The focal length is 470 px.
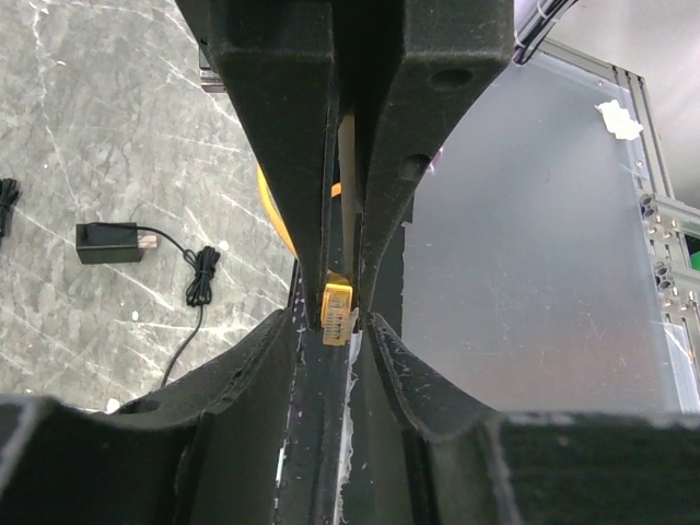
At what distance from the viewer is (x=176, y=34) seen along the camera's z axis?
0.559 meters

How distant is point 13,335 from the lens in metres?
0.381

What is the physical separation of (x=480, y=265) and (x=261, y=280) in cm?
26.3

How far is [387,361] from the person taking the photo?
99 mm

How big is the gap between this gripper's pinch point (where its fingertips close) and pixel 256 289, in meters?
0.328

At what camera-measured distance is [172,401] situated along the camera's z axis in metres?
0.077

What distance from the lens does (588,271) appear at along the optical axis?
62.8cm

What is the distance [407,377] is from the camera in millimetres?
91

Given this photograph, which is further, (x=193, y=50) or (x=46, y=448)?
(x=193, y=50)

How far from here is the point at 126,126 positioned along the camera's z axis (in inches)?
19.26

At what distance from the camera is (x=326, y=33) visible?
0.262 feet

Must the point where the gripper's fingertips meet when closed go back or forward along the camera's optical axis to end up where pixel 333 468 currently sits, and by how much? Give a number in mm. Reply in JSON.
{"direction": "forward", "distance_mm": 269}

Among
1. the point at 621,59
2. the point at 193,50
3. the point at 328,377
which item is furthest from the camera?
the point at 621,59

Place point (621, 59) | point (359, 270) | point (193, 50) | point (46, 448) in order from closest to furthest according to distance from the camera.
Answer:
point (46, 448), point (359, 270), point (193, 50), point (621, 59)

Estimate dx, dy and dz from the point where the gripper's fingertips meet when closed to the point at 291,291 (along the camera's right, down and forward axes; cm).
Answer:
(-5.2, 1.1, 32.7)

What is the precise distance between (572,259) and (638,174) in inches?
9.91

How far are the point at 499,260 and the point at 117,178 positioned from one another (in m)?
0.436

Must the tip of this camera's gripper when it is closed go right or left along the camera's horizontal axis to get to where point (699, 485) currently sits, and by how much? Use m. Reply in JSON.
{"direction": "right", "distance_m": 0.030}

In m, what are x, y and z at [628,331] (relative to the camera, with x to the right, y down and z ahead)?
(0.361, 0.090, 0.609)

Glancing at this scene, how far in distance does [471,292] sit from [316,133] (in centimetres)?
47.0

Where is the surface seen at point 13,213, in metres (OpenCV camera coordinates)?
(-0.302, -0.044, 0.418)

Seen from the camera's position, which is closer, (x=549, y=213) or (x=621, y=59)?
(x=549, y=213)

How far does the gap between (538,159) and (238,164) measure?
1.410 feet

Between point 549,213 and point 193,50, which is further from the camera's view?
point 549,213

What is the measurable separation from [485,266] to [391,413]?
0.521 metres

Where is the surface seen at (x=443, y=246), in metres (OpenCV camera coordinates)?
(0.110, -0.019, 0.559)

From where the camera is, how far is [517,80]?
0.742 meters
